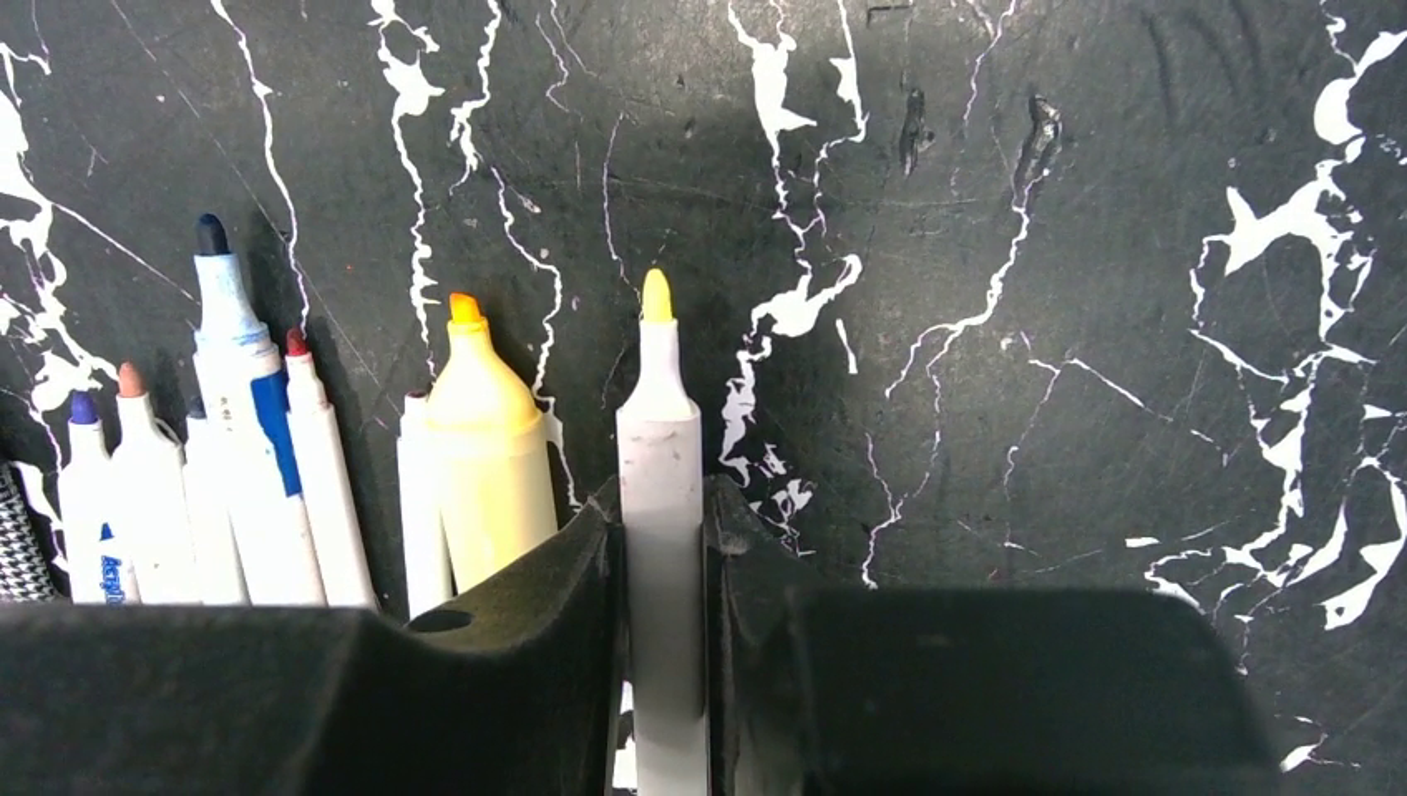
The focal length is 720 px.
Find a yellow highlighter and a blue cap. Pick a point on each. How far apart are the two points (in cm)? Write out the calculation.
Yellow highlighter: at (485, 415), depth ~ 13.8 cm
Blue cap: at (80, 407), depth ~ 15.3 cm
Difference in the image plane ~ 9.3 cm
Depth difference = 15.3 - 13.8 = 1.5 cm
Straight-line distance = sqrt(difference in the image plane**2 + depth difference**2) = sqrt(9.3**2 + 1.5**2) = 9.4 cm
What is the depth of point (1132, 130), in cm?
11.9
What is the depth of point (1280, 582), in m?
0.15
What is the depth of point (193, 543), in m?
0.17
